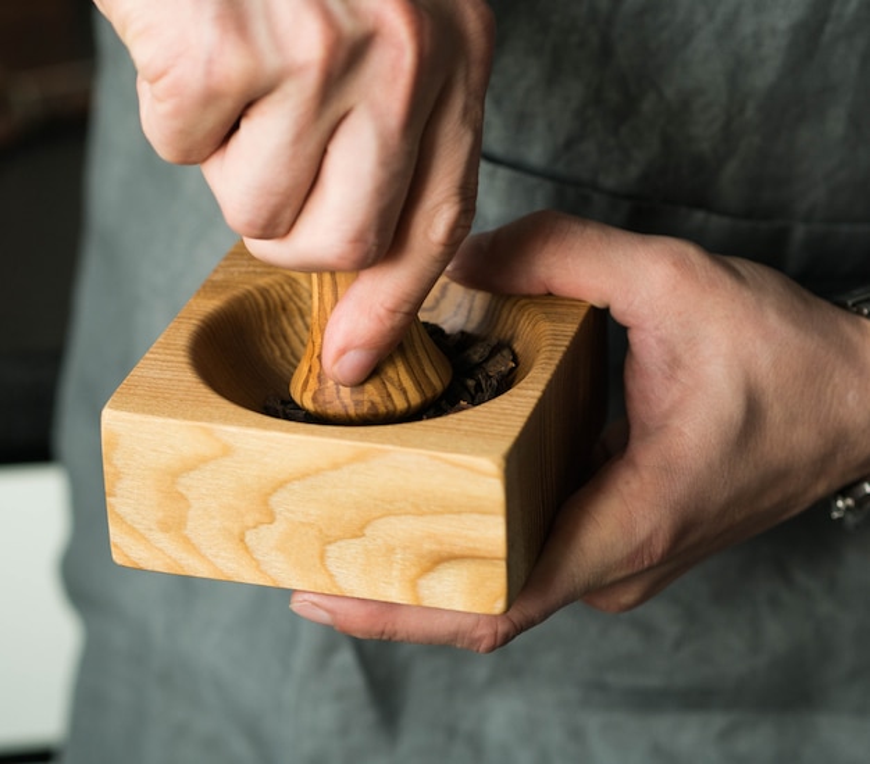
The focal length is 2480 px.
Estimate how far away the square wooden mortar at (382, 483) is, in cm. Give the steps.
Edges: (111, 395), (578, 471)
True span ≈ 12.0 cm
Span in pixels = √((578 − 111)² + (471 − 395)²) = 473 px
Depth = focal length × true span / span in pixels = 2480 × 12.0 / 473 = 62.9 cm
